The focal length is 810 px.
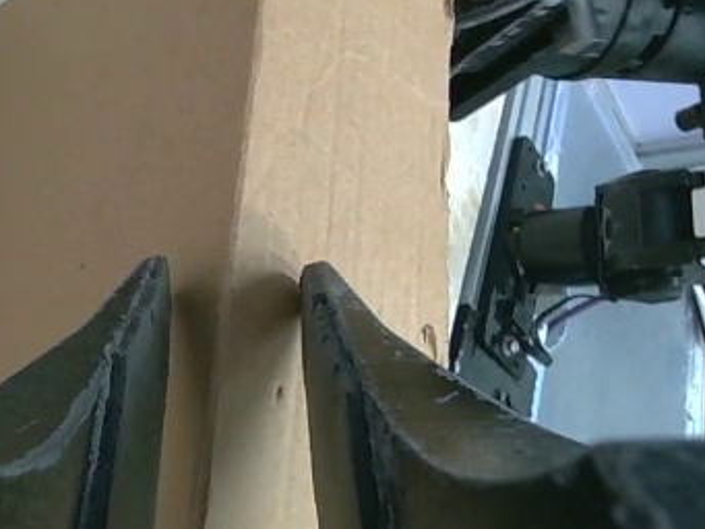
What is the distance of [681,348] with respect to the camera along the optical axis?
105.6cm

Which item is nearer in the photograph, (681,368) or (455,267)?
(455,267)

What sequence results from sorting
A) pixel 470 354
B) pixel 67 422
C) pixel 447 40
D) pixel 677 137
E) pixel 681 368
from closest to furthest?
pixel 67 422 < pixel 447 40 < pixel 470 354 < pixel 677 137 < pixel 681 368

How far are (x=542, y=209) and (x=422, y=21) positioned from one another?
0.539 m

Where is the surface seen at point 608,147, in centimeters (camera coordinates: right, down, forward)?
(27.2, -12.7, 90.1)

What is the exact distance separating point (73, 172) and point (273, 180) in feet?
0.219

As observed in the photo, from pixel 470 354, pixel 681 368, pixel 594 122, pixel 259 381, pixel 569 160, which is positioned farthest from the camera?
pixel 681 368

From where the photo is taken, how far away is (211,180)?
5.93 inches

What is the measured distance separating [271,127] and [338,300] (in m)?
0.044

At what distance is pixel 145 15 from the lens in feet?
0.596

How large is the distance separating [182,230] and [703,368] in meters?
1.104

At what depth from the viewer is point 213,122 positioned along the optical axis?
0.154 metres

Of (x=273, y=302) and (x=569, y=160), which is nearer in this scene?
(x=273, y=302)

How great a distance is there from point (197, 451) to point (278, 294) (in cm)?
3.1

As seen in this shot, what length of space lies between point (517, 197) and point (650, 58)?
1.263 ft

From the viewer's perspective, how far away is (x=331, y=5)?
167mm

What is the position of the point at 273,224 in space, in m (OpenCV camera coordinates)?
(-0.015, -0.008, 0.150)

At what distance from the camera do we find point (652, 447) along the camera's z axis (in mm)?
36

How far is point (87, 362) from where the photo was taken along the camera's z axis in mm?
95

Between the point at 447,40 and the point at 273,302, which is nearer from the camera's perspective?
the point at 273,302

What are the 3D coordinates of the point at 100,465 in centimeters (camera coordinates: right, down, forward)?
(-2.2, 1.8, 7.1)

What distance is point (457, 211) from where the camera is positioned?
2.005 ft

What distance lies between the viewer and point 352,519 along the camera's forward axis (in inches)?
3.25
